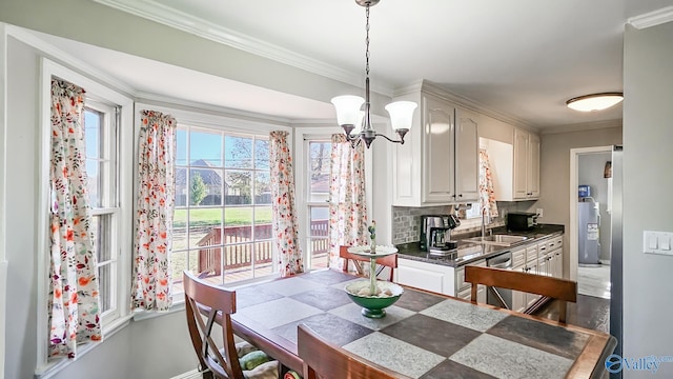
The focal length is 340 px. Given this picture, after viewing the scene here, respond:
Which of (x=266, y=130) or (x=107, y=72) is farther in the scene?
(x=266, y=130)

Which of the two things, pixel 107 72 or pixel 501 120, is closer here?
pixel 107 72

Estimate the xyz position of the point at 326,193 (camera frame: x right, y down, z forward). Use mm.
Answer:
(-96, 35, 3293)

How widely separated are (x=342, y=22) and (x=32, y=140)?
1.61 m

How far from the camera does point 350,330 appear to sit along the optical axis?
4.73ft

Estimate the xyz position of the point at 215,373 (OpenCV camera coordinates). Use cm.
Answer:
(-54, 82, 154)

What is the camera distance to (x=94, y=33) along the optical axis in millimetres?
1572

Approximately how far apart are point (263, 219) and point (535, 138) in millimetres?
4068

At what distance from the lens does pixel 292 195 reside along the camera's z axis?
3.14 m

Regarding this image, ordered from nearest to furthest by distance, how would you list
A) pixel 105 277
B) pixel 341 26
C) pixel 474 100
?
pixel 341 26 < pixel 105 277 < pixel 474 100

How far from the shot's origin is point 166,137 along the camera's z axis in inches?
97.4

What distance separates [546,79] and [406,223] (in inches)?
67.6

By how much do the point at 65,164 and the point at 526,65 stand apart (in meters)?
3.00

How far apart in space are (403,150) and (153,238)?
211 centimetres

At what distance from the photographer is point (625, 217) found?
191 cm

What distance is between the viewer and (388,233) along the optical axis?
321cm

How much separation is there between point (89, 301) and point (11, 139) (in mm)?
922

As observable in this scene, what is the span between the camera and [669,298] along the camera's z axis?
5.87 ft

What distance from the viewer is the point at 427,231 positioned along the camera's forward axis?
3.20 meters

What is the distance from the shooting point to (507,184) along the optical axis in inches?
173

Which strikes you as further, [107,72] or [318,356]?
[107,72]

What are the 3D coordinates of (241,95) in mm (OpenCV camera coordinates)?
(-662, -655, 2391)

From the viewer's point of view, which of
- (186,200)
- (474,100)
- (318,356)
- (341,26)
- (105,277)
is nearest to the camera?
(318,356)
